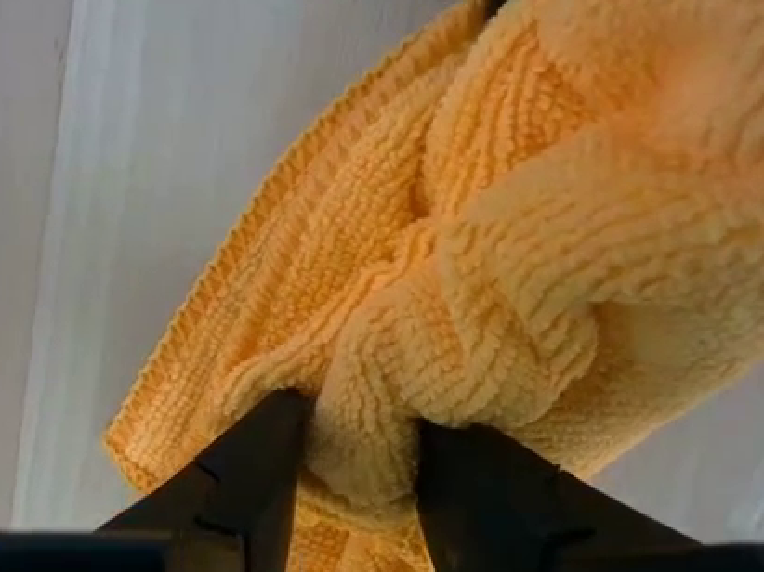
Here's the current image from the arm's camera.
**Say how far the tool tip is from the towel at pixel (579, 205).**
2.0 in

